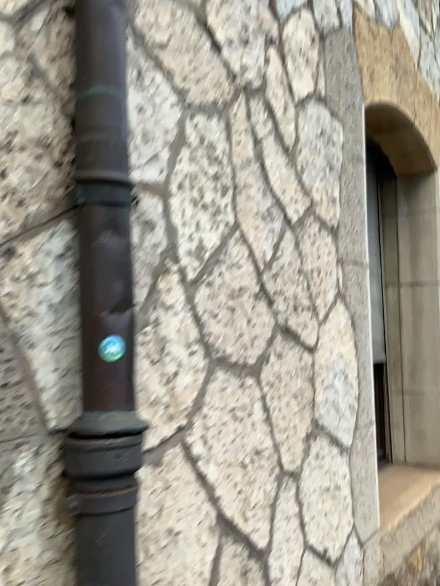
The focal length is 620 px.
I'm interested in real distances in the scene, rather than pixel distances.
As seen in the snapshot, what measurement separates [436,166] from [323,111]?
5.35 feet

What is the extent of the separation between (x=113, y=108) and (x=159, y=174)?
32 centimetres

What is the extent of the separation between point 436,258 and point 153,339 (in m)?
2.83

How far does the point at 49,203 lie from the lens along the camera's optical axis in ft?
3.76

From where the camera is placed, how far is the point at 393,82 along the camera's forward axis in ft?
10.6

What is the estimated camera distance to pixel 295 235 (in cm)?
207

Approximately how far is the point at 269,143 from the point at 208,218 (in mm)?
465

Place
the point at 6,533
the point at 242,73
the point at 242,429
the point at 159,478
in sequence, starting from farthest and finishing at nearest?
the point at 242,73 → the point at 242,429 → the point at 159,478 → the point at 6,533

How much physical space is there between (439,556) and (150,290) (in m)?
2.06

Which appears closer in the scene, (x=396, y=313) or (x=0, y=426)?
(x=0, y=426)

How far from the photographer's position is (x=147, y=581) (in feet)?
4.29

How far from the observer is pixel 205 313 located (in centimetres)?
157

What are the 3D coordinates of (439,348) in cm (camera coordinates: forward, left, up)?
(373, -131, -33)

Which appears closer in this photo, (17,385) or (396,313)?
(17,385)

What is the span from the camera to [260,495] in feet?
5.73

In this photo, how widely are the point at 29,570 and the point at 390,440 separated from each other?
10.6ft

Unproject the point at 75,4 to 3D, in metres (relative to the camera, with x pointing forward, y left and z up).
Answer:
(1.18, 0.28, 0.56)

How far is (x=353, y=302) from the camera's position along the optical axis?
8.29 ft

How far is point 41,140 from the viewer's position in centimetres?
112

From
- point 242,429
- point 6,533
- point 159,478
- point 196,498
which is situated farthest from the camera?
point 242,429

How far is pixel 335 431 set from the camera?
2.28 meters

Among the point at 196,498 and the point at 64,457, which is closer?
the point at 64,457

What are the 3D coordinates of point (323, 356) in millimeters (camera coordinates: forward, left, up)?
(2242, -374, -230)
